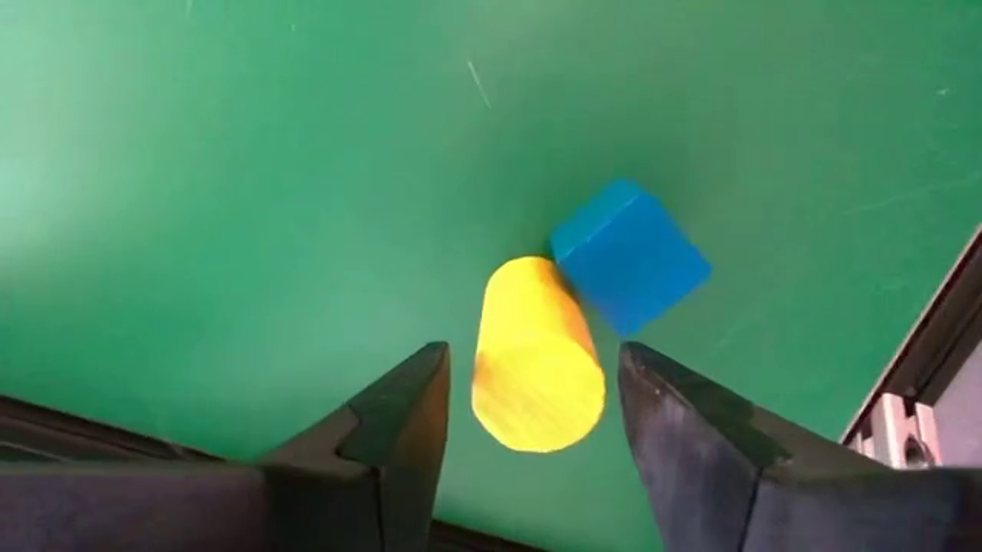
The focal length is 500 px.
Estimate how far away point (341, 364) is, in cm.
17.8
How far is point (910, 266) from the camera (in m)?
0.16
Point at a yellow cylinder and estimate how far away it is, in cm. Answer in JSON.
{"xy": [536, 353], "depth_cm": 10.9}
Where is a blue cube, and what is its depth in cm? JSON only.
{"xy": [629, 252], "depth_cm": 13.2}
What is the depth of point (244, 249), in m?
0.17
